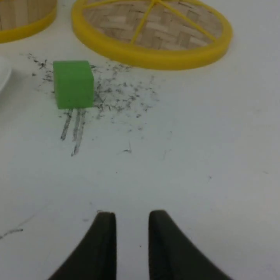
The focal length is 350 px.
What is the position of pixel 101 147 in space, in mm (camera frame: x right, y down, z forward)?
(-33, 6, 309)

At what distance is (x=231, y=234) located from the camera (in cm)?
26.0

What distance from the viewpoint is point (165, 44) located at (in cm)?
42.5

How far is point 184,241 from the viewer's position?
0.308 feet

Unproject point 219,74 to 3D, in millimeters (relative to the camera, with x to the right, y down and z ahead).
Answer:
(94, -78, 431)

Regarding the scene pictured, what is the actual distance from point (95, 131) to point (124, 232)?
0.110 metres

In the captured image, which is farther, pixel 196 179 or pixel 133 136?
pixel 133 136

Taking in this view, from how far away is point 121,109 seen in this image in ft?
1.162

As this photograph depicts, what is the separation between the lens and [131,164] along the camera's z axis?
29.8cm

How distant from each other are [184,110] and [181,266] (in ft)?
0.966

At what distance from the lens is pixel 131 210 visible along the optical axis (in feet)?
0.860

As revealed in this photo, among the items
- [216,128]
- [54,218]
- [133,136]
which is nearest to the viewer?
[54,218]

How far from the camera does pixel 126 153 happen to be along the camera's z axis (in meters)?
0.307

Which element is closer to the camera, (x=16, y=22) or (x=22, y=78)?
(x=22, y=78)

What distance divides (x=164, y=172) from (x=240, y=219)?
69mm

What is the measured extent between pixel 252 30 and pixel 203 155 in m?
0.302

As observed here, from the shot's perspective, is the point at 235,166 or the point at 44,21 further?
the point at 44,21

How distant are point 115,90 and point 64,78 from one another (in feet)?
0.224

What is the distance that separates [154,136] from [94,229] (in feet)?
0.765

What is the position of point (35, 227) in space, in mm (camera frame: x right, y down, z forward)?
(-72, 61, 239)

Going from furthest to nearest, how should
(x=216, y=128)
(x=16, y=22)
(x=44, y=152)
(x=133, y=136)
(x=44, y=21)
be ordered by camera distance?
1. (x=44, y=21)
2. (x=16, y=22)
3. (x=216, y=128)
4. (x=133, y=136)
5. (x=44, y=152)

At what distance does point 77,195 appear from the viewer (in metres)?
0.265

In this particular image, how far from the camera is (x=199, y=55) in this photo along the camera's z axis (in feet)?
1.396
